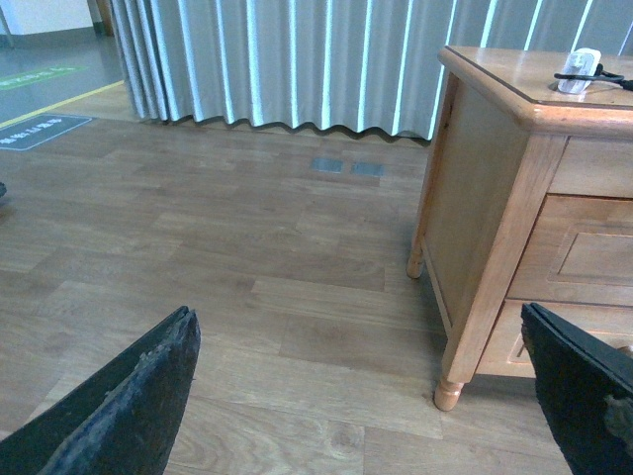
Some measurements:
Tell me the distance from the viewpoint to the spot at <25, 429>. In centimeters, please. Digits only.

6.0

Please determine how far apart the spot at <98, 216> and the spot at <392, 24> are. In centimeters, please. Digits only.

137.2

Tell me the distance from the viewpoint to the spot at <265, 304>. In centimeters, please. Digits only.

89.8

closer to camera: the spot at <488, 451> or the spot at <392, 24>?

spot at <488, 451>

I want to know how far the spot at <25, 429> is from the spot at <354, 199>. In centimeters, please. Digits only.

133.4

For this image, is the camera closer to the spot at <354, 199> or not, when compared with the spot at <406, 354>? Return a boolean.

false

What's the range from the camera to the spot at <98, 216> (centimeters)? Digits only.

120.7

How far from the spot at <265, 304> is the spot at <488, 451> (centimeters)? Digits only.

51.4

